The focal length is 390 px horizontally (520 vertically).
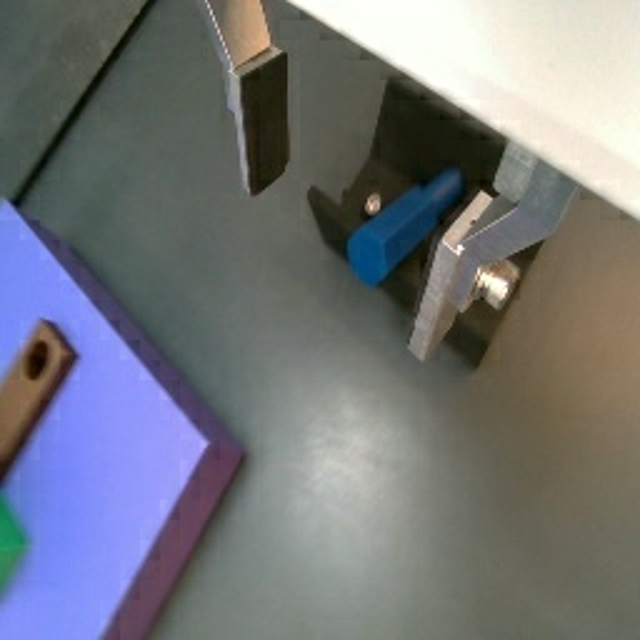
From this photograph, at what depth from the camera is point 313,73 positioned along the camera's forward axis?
1.041ft

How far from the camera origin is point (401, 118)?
0.839ft

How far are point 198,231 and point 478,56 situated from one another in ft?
0.885

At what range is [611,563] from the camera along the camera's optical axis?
0.649 ft

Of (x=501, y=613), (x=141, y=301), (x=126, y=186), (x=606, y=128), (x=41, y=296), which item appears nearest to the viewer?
(x=606, y=128)

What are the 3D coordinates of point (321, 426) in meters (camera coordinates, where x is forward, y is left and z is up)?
(0.251, -0.006, -0.050)

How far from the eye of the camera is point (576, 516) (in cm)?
20.6

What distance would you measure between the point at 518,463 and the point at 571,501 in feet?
0.092

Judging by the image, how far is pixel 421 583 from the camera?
0.711ft

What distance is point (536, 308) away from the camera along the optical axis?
0.234 meters

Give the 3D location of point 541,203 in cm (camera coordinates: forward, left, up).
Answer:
(8.8, -5.2, 2.0)

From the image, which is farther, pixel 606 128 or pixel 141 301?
pixel 141 301

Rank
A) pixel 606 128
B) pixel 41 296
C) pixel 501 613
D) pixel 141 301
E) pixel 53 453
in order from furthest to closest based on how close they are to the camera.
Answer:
pixel 141 301
pixel 41 296
pixel 53 453
pixel 501 613
pixel 606 128

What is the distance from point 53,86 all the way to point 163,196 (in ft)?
0.488

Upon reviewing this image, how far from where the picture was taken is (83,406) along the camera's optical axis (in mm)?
235

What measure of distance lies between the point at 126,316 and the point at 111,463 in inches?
4.07

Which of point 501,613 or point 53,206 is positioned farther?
point 53,206

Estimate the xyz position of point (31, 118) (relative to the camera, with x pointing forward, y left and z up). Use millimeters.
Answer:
(359, 260, 142)

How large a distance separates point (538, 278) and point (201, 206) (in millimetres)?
246

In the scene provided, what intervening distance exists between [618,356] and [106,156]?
1.337ft

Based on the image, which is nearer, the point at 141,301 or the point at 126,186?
the point at 141,301

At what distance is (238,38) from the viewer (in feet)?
0.449

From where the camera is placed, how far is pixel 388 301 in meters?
0.259
